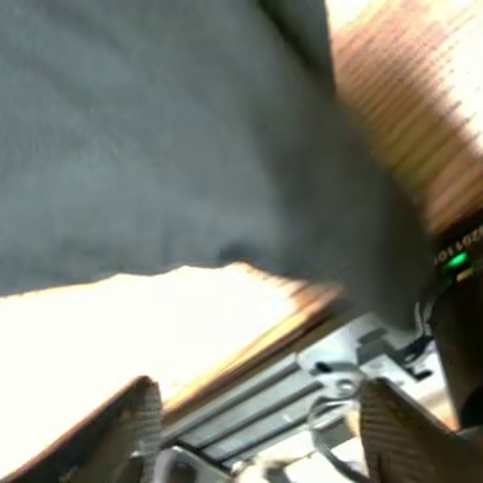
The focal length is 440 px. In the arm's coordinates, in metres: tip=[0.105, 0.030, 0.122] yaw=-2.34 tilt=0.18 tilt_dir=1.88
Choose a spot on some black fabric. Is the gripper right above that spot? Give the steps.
Black fabric: at (82, 140)
Going straight down, the gripper lands at: (284, 161)
Error right in the image ≈ -0.098 m
Error up in the image ≈ 0.004 m
Image right, in the arm's axes = (cos(yaw), sin(yaw)) = (cos(-2.34), sin(-2.34)) = (-0.696, -0.718)
Image up, in the arm's axes = (-sin(yaw), cos(yaw)) = (0.718, -0.696)
Move = error right · image right + error up · image up = -0.098 · (-0.696, -0.718) + 0.004 · (0.718, -0.696) = (0.071, 0.068) m
Target = tip + move = (0.105, 0.030) + (0.071, 0.068) = (0.176, 0.098) m
Length of the move = √(0.071² + 0.068²) = 0.098 m
Lined up (within 0.02 m)? 0.098 ≥ 0.02, so no
